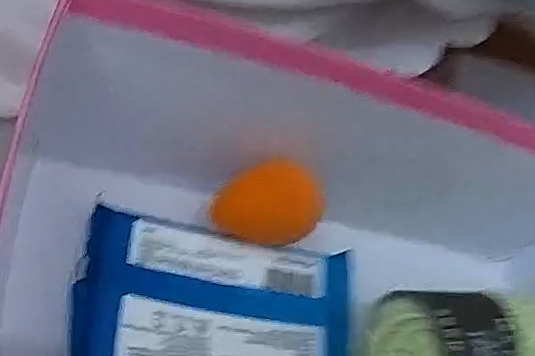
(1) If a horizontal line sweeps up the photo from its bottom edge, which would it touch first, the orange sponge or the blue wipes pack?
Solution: The blue wipes pack
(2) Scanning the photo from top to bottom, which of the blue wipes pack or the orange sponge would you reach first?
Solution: The orange sponge
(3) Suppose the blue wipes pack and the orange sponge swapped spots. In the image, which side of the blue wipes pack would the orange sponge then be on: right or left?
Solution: Left
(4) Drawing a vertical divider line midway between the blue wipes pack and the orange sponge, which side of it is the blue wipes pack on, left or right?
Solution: Left
